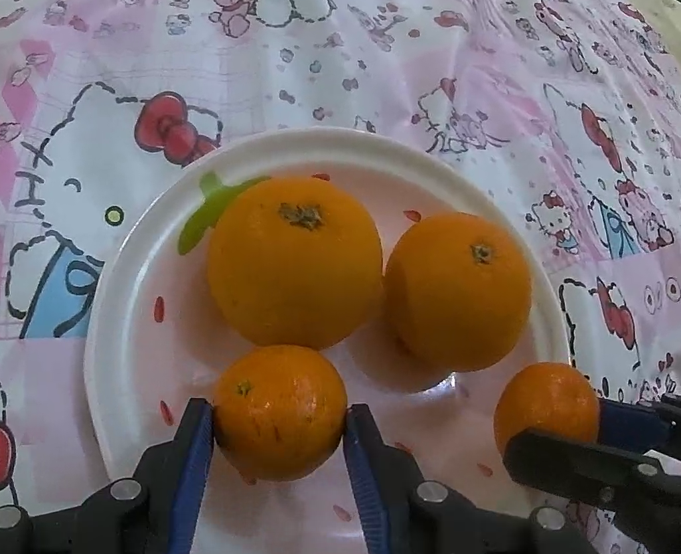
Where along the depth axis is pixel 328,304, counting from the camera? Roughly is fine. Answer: about 13cm
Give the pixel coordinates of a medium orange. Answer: 457,289
